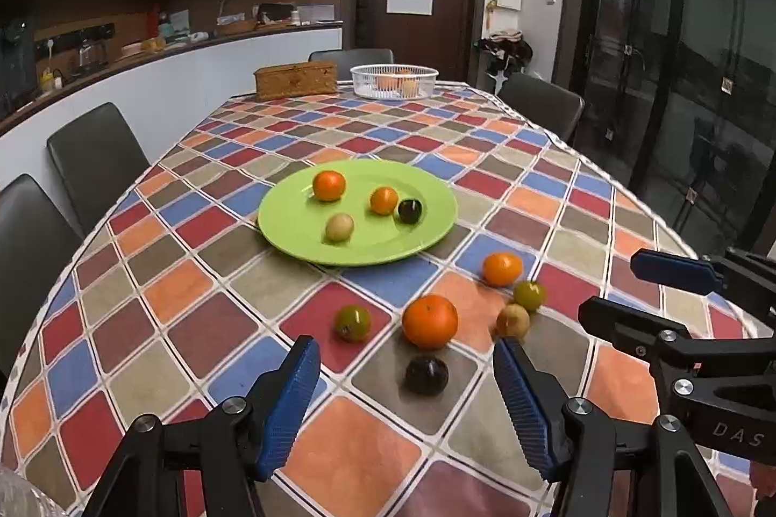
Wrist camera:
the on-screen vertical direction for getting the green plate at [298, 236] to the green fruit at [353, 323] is down
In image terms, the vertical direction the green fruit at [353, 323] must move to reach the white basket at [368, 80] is up.
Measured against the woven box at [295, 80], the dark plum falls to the right in the image.
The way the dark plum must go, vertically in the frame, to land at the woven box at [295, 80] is up.
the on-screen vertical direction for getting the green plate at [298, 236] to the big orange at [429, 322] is down
